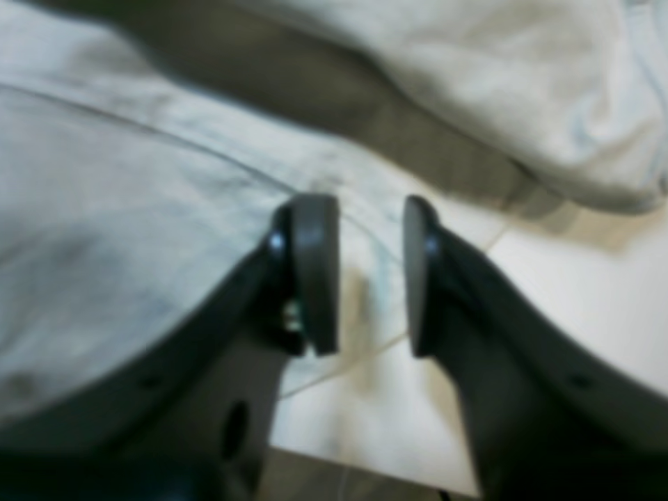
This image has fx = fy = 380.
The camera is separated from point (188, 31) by 0.131 m.
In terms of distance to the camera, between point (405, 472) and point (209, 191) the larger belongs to point (405, 472).
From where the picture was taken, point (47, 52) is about 0.129 m away.
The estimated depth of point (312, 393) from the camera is 0.162 m.
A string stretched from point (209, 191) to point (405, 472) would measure 0.149 m.
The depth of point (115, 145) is 0.138 m.
